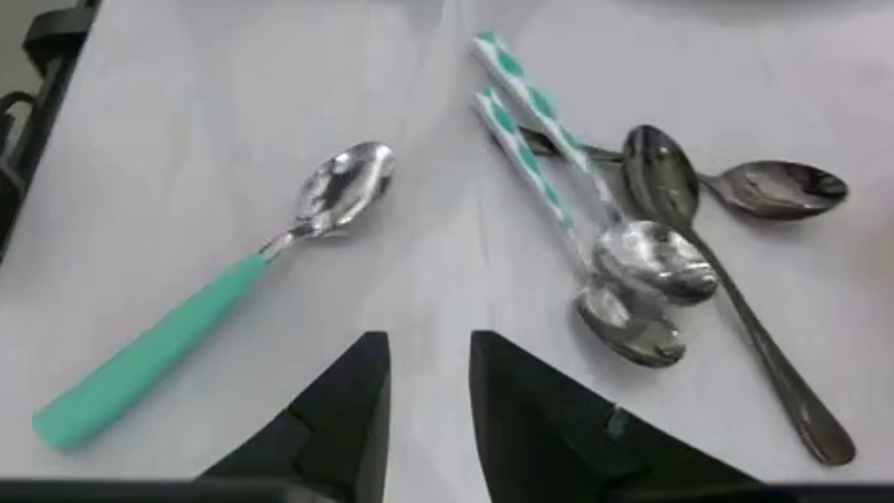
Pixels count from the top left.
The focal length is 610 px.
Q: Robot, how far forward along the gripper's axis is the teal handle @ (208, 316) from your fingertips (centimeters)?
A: The teal handle @ (208, 316) is 13.3 cm ahead.
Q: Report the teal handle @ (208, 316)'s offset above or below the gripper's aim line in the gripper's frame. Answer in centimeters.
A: For the arm to point straight at the teal handle @ (208, 316), its up/down shift in gripper coordinates is 6.1 cm down.
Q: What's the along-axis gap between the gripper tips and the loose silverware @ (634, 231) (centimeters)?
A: The loose silverware @ (634, 231) is 16.9 cm ahead.
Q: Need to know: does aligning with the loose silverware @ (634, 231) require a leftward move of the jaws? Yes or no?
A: no
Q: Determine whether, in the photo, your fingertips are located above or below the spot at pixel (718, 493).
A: The fingertips appear above the spot at pixel (718, 493) in the photo.
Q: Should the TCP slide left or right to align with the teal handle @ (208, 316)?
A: Left, judging by the image.
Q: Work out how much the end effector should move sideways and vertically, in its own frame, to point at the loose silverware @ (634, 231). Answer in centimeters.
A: It's 11.1 cm to the right and 3.5 cm down.
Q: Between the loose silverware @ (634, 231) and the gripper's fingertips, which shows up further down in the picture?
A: In the picture, the gripper's fingertips appear further down.
